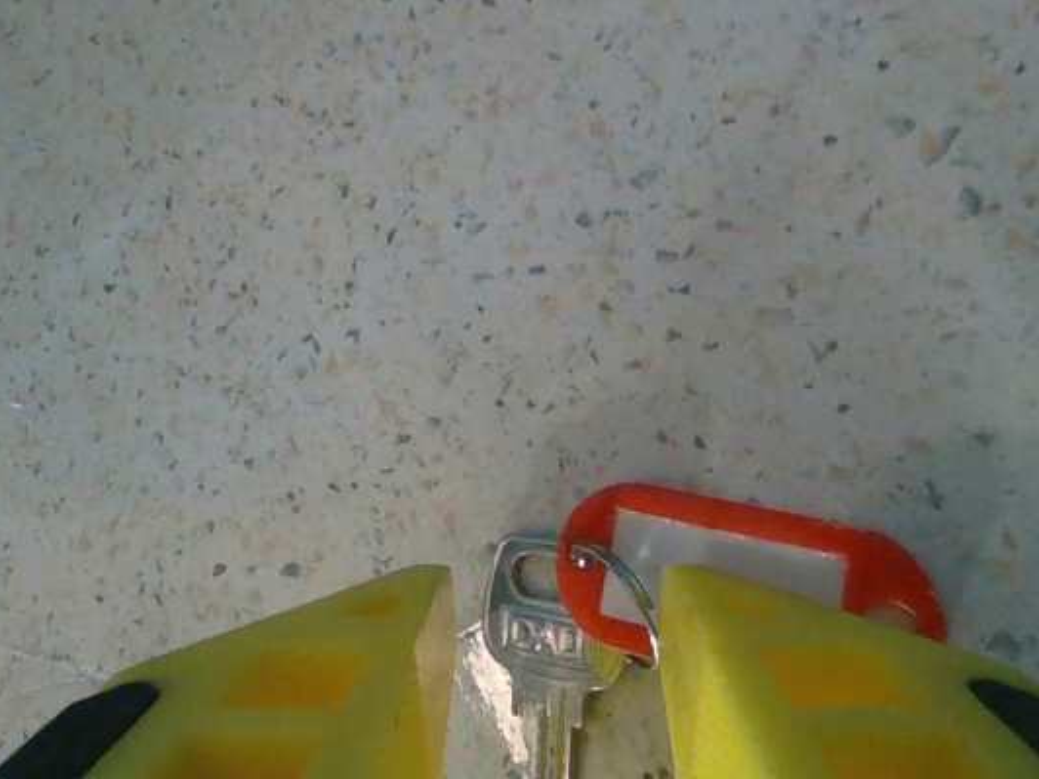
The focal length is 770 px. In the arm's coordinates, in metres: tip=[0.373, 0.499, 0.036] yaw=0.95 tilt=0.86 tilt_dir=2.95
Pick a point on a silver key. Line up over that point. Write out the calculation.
Silver key: pixel (538, 627)
Going straight down, the gripper lands at: (599, 596)
Offset right in the picture: about -0.011 m
Offset up in the picture: about -0.004 m
Picture right, in the arm's axes = (cos(yaw), sin(yaw)) = (cos(0.95), sin(0.95)) = (0.582, 0.813)
Picture up, in the arm's axes = (-sin(yaw), cos(yaw)) = (-0.813, 0.582)
Move = offset right * picture right + offset up * picture up = -0.011 * (0.582, 0.813) + (-0.004) * (-0.813, 0.582) = (-0.003, -0.011) m
Goal = tip + move = (0.373, 0.499) + (-0.003, -0.011) = (0.370, 0.488) m
Distance to move = sqrt((-0.003)^2 + (-0.011)^2) = 0.011 m
Lined up before moving (within 0.02 m)? 0.011 < 0.02, so yes
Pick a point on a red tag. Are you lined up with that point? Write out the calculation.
Red tag: pixel (776, 551)
Going straight down, the gripper lands at: (599, 596)
Offset right in the picture: about 0.025 m
Offset up in the picture: about 0.005 m
Picture right, in the arm's axes = (cos(yaw), sin(yaw)) = (cos(0.95), sin(0.95)) = (0.582, 0.813)
Picture up, in the arm's axes = (-sin(yaw), cos(yaw)) = (-0.813, 0.582)
Move = offset right * picture right + offset up * picture up = 0.025 * (0.582, 0.813) + 0.005 * (-0.813, 0.582) = (0.010, 0.023) m
Goal = tip + move = (0.373, 0.499) + (0.010, 0.023) = (0.383, 0.522) m
Distance to move = sqrt(0.010^2 + 0.023^2) = 0.025 m
Lined up (within 0.02 m)? 0.025 >= 0.02, so no
